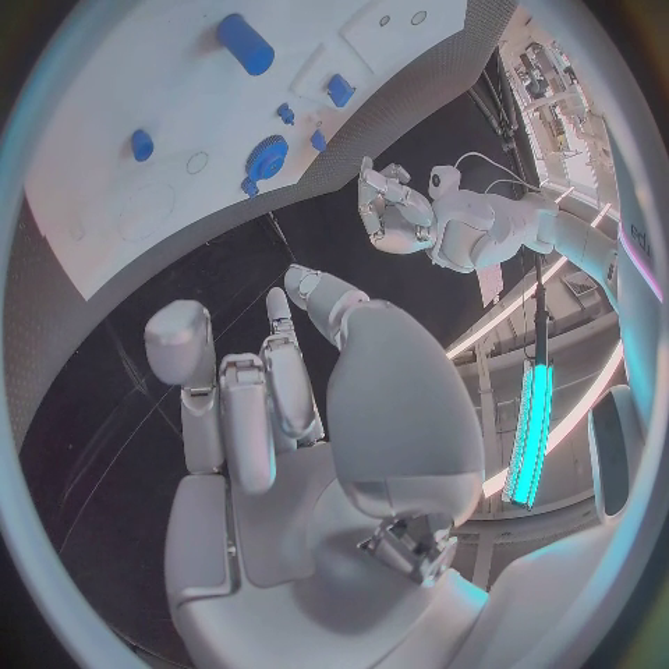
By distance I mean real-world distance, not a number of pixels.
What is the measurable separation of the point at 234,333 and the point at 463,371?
10.608 ft

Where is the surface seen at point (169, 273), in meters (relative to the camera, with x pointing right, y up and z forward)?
(-0.608, 0.184, 0.549)

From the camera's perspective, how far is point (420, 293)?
101.8cm

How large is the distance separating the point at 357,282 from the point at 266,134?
90.5 centimetres

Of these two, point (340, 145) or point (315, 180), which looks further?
point (315, 180)

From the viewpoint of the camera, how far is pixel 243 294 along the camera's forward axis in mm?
816

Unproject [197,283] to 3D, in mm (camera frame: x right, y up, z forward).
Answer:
(-537, 165, 646)

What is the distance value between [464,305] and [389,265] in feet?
1.818

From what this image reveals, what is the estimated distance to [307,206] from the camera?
2.973ft

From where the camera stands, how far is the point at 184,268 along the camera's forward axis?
596 millimetres

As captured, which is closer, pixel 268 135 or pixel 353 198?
pixel 268 135

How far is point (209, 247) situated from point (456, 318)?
4.596 feet

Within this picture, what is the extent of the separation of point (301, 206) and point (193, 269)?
594mm

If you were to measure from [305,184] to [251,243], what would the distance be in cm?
54.1

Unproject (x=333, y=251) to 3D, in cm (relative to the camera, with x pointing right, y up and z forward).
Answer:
(2.8, 36.2, 99.0)

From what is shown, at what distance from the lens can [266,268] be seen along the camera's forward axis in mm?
901

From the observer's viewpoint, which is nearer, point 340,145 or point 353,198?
point 340,145

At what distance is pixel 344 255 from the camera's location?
3.253 ft

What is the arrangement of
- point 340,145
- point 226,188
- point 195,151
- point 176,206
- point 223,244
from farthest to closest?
point 223,244
point 340,145
point 226,188
point 176,206
point 195,151

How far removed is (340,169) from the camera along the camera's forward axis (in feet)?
1.479

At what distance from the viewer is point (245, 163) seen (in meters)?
0.185

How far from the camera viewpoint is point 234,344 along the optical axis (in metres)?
0.783

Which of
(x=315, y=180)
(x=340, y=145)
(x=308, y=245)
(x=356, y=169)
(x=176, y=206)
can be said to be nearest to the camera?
(x=176, y=206)
